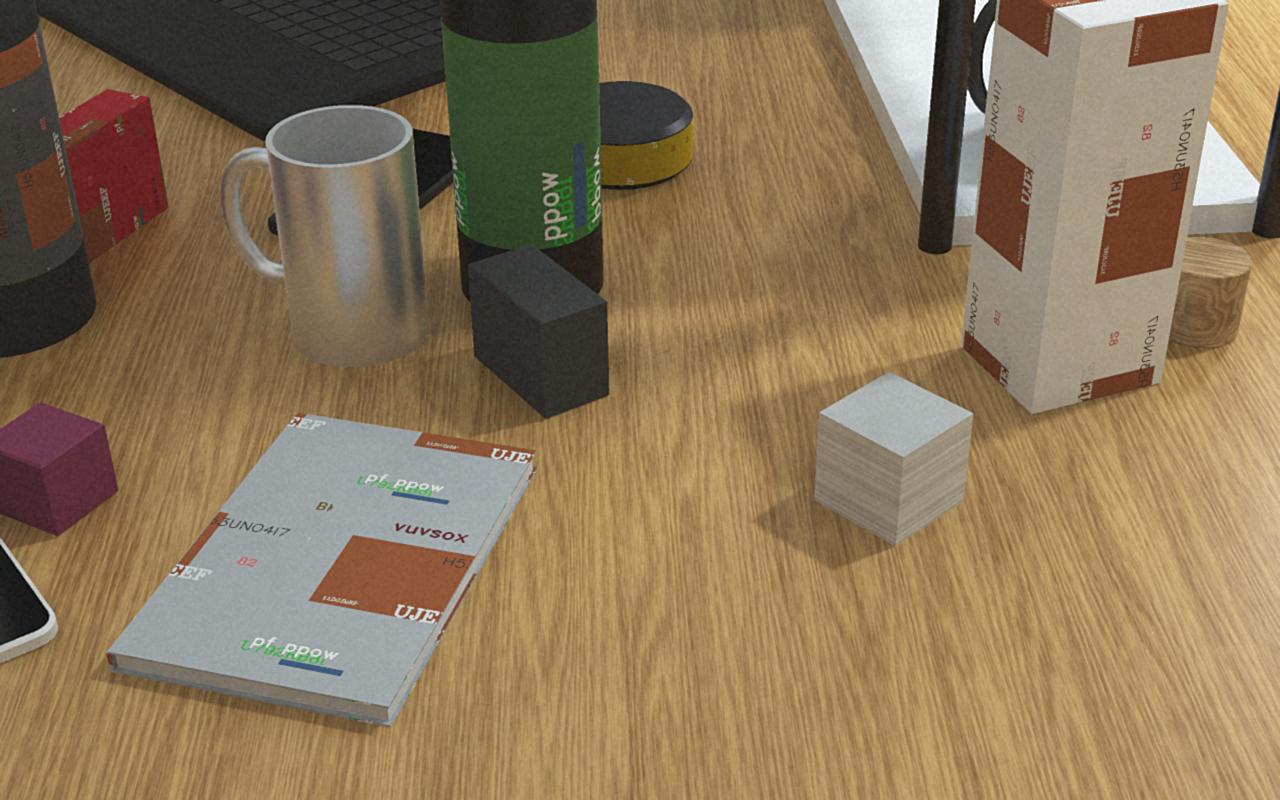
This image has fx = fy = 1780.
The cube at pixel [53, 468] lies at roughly 29.7 inches from the camera.
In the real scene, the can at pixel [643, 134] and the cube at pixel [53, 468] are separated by 16.1 inches, point to point.
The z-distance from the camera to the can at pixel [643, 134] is 40.3 inches.
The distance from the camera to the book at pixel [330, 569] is 28.8 inches.
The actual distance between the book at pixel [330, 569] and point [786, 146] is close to 18.6 inches.
